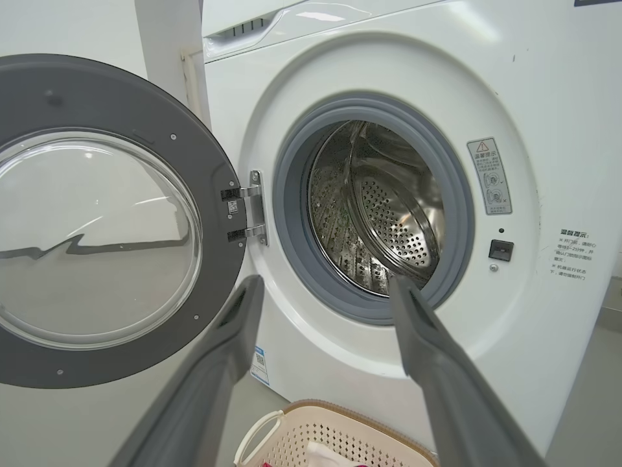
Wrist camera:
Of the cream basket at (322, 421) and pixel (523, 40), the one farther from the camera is the cream basket at (322, 421).
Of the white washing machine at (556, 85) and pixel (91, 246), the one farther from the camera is pixel (91, 246).
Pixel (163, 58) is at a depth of 1.159 m.
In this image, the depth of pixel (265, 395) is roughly 0.741 m.
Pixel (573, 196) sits 0.276 m from the camera.
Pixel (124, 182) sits 0.419 m from the camera.
